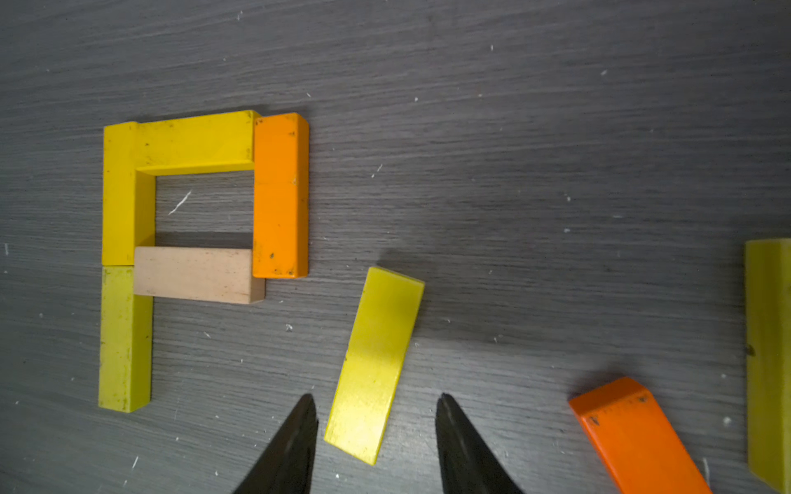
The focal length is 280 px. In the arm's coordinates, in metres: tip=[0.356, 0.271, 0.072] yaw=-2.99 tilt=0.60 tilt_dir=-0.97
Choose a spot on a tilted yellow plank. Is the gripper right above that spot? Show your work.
Tilted yellow plank: at (376, 363)
Spot straight below the gripper: (413, 357)
Offset right in the picture ≈ -0.015 m
Offset up in the picture ≈ 0.000 m
Picture right, in the arm's axes = (cos(yaw), sin(yaw)) = (cos(-2.99), sin(-2.99)) = (-0.989, -0.151)
Picture up, in the arm's axes = (-sin(yaw), cos(yaw)) = (0.151, -0.989)
Move = offset right · picture right + offset up · picture up = -0.015 · (-0.989, -0.151) + 0.000 · (0.151, -0.989) = (0.015, 0.002) m
New position = tip + move = (0.356, 0.271) + (0.015, 0.002) = (0.371, 0.273) m
Distance to move = √(0.015² + 0.002²) = 0.015 m
Lined up (within 0.02 m)? 0.015 < 0.02, so yes
